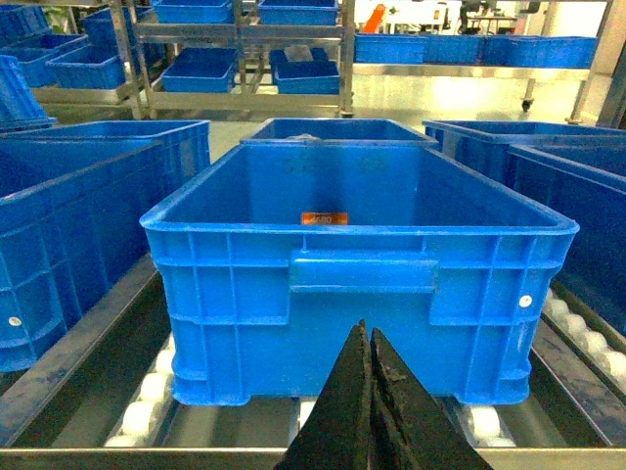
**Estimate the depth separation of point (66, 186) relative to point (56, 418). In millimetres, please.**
87

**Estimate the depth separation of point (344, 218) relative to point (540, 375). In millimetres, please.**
304

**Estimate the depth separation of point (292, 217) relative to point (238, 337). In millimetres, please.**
387

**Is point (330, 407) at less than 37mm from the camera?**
No

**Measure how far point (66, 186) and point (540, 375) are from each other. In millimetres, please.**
505

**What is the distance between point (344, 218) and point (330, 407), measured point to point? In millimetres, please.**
605

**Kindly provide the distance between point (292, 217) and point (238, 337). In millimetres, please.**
405

